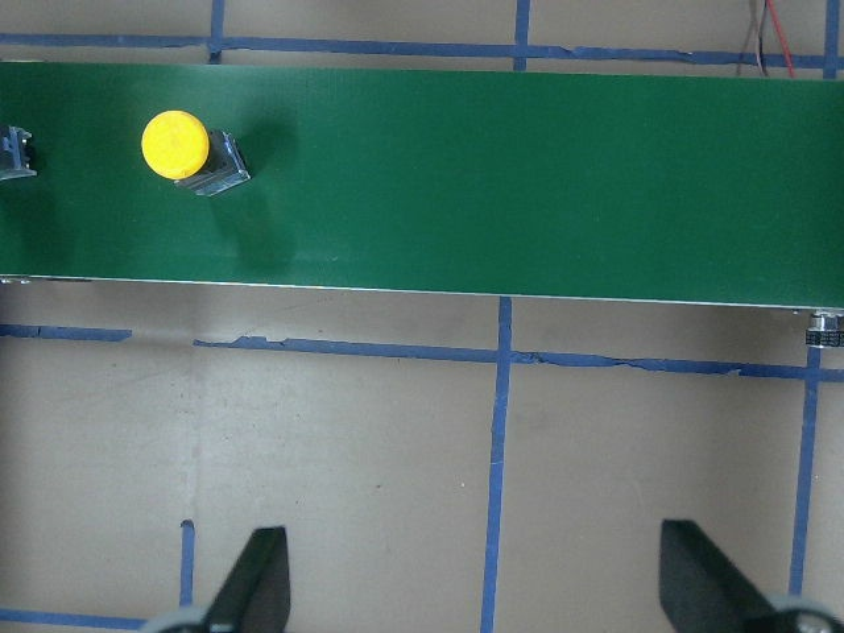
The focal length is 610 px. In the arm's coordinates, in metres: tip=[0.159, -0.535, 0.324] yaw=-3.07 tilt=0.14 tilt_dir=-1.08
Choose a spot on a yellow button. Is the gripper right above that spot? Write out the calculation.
Yellow button: at (174, 141)
Going straight down, the gripper lands at: (466, 406)
Gap right in the picture ≈ -0.166 m
Gap up in the picture ≈ 0.170 m
Picture right, in the arm's axes = (cos(yaw), sin(yaw)) = (cos(-3.07), sin(-3.07)) = (-0.997, -0.072)
Picture up, in the arm's axes = (-sin(yaw), cos(yaw)) = (0.072, -0.997)
Move = gap right · picture right + gap up · picture up = -0.166 · (-0.997, -0.072) + 0.170 · (0.072, -0.997) = (0.178, -0.158) m
New position = tip + move = (0.159, -0.535) + (0.178, -0.158) = (0.337, -0.693) m
Distance to move = √(0.178² + (-0.158)²) = 0.238 m
Lined up (within 0.02 m)? 0.238 ≥ 0.02, so no
